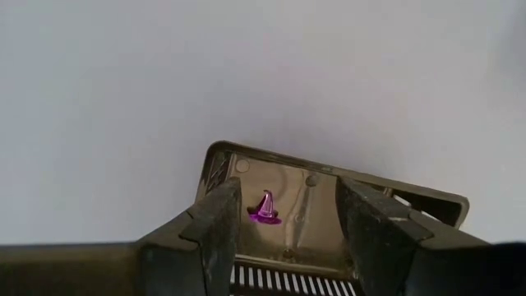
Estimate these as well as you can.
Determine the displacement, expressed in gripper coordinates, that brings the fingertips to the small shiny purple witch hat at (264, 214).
Left by 0.009m / down by 0.053m / forward by 0.065m

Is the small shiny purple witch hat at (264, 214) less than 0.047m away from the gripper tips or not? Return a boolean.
False

